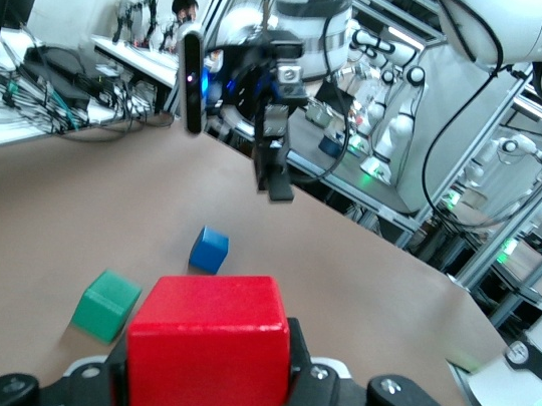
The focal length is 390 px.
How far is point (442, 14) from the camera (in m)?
0.507
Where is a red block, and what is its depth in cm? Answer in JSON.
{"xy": [205, 347], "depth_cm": 11.6}
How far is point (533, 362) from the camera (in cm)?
65.2
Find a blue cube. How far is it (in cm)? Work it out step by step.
Location: (209, 249)
Endpoints: (193, 245), (223, 260)
Size in pixels = sqrt((223 - 193)^2 + (260 - 245)^2) = 34 px
Real size: about 5.5 cm
Depth = focal length * real size / size in pixels = 390 * 5.5 / 34 = 63.1 cm
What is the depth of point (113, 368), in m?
0.121
